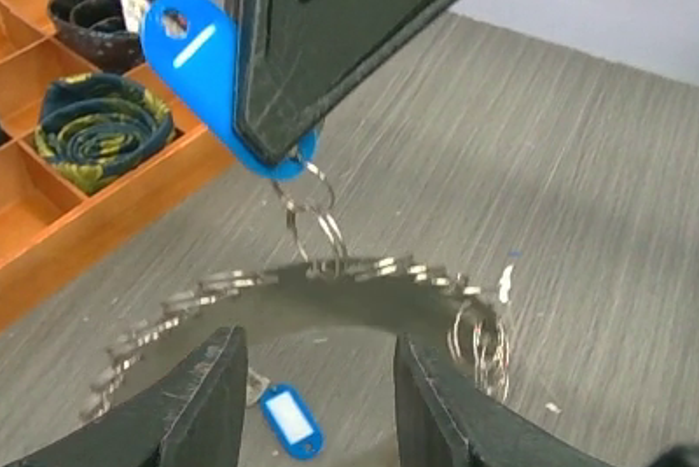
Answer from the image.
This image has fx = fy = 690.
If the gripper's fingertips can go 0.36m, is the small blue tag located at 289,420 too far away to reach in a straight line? nope
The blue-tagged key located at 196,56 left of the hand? yep
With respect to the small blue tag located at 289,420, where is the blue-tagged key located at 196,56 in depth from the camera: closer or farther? closer
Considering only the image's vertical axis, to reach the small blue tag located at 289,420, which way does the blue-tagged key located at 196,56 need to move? down
